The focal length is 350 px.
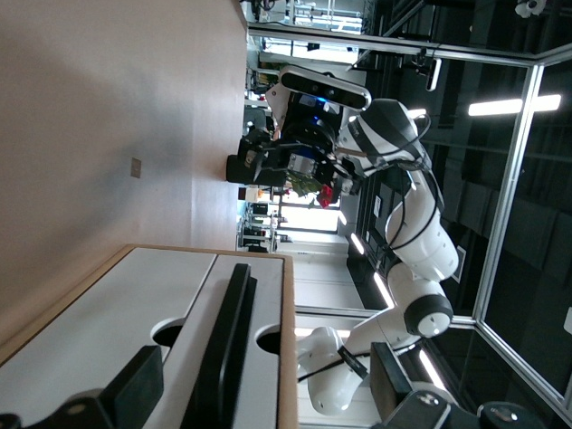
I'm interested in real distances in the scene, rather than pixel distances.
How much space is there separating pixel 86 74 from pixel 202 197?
1.715ft

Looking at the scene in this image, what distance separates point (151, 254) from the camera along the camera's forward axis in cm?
40.7

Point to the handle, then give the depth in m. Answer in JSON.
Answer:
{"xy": [224, 358], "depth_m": 0.212}

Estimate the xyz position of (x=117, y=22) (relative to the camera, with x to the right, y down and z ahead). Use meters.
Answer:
(-0.175, -0.199, 0.364)

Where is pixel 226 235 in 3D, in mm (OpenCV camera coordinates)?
(-217, 78, 1288)

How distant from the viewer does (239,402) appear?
0.711 feet

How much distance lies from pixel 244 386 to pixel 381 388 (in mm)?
128

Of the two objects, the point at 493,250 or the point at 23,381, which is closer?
the point at 23,381

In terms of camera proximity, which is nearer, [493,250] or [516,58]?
[516,58]

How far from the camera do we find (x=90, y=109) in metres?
0.327

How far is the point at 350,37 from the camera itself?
1.317m

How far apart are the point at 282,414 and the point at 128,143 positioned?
342mm

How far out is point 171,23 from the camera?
0.523 meters

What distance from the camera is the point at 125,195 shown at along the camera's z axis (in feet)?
1.370

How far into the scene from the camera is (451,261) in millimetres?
745

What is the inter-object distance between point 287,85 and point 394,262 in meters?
0.526

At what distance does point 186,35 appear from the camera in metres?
0.604

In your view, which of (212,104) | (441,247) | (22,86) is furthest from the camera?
(212,104)
